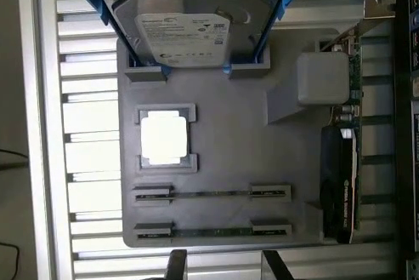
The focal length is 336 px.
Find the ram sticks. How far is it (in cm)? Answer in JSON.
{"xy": [213, 193], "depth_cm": 32.5}
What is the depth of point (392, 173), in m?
0.330
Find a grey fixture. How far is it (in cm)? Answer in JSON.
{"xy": [269, 164], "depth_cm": 32.3}
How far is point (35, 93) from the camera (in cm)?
33.0
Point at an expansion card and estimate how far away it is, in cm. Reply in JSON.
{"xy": [340, 198], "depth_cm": 25.7}
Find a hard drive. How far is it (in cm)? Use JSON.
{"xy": [187, 27], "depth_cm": 22.3}
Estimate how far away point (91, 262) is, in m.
0.336
